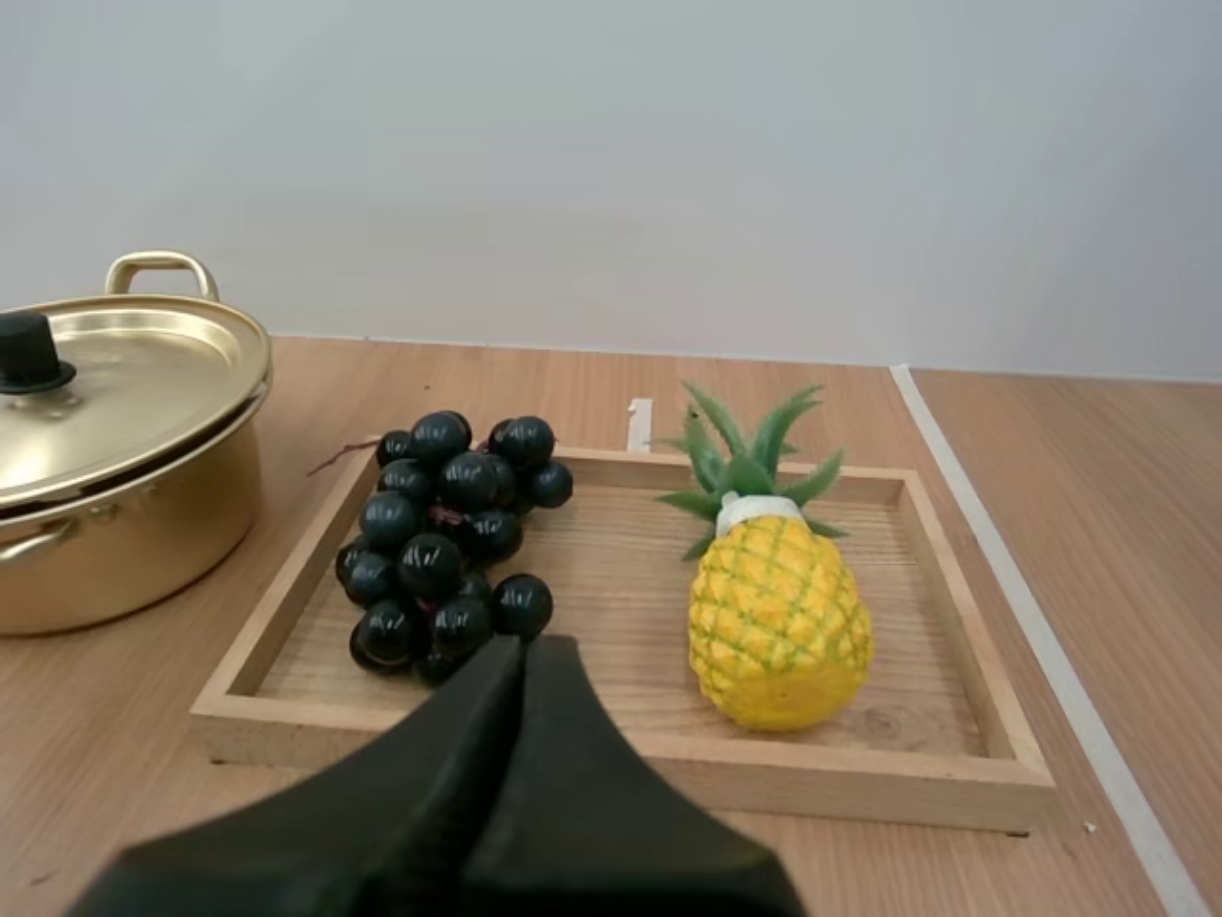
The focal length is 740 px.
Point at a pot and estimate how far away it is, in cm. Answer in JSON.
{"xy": [134, 392], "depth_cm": 28.9}
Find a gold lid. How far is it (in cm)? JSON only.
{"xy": [167, 363], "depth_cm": 31.5}
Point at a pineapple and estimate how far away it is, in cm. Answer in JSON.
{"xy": [778, 619], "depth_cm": 21.3}
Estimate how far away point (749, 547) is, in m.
0.237
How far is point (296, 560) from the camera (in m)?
0.286
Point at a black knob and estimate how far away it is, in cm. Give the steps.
Position in the image: (31, 367)
Edge pixels: (38, 312), (38, 392)
Apparent span = 392 − 312 = 80 px
Physical span ≈ 3.0 cm
Distance = focal length × physical span / apparent span = 740 × 3.0 / 80 = 27.8 cm
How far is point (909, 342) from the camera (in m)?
0.472
